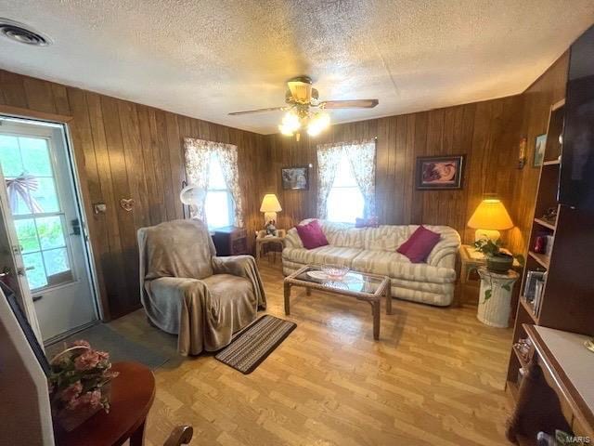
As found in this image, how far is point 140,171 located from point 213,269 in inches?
55.3

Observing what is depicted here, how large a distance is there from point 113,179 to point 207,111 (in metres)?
1.35

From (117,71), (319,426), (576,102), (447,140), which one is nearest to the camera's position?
(576,102)

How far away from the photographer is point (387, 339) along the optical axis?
2.24 metres

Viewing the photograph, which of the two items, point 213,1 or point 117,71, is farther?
point 117,71

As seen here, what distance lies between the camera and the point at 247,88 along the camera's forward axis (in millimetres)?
2418

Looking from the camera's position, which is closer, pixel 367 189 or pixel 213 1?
pixel 213 1

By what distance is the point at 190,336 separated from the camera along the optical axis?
203 centimetres

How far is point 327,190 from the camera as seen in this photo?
414 centimetres

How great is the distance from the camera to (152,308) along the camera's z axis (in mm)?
2350

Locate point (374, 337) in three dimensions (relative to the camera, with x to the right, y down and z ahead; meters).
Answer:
(0.70, 1.03, 2.25)

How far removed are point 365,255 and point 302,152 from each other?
2.10m

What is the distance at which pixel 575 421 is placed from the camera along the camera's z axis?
115 centimetres

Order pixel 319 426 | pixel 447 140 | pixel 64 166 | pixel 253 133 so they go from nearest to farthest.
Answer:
pixel 319 426 → pixel 64 166 → pixel 447 140 → pixel 253 133

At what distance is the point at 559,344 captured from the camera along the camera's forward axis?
1.21 m

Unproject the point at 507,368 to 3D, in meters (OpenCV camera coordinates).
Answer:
(1.50, 1.04, 1.79)

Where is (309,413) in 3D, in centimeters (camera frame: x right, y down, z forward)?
(8, 119, 156)

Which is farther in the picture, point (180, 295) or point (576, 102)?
point (180, 295)

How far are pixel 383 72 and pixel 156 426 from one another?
302 centimetres

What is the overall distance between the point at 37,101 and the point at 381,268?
3.68m

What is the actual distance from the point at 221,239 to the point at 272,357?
6.47 ft

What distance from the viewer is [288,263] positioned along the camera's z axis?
3672 mm

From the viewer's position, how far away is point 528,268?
1.60 m
